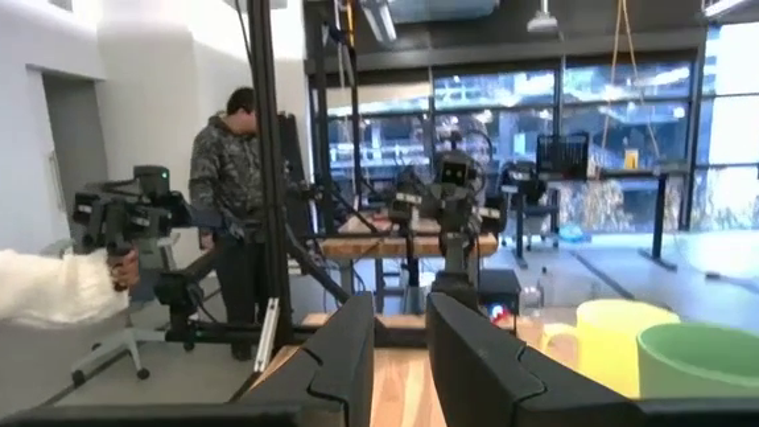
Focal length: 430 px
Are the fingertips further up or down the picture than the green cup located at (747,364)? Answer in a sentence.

The fingertips are further up in the picture.

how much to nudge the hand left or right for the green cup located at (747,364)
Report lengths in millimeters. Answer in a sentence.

To line the gripper up with the green cup located at (747,364), it needs to move 240 millimeters right.

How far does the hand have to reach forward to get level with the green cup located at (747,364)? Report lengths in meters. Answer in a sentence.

The green cup located at (747,364) lies ahead of the gripper tips, along the gripper axis, by 0.139 meters.

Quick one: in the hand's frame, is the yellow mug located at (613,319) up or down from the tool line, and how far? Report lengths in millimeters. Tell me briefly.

You'd move 159 millimeters down.

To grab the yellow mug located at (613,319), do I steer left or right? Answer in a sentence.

Aligning the TCP with the yellow mug located at (613,319) requires a shift to the right.

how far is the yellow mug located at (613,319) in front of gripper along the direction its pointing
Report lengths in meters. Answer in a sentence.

In the pointing direction, the distance still to close between the jaws and the yellow mug located at (613,319) is 0.253 meters.

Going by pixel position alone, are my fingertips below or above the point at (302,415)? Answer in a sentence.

In the picture, the fingertips are above the point at (302,415).

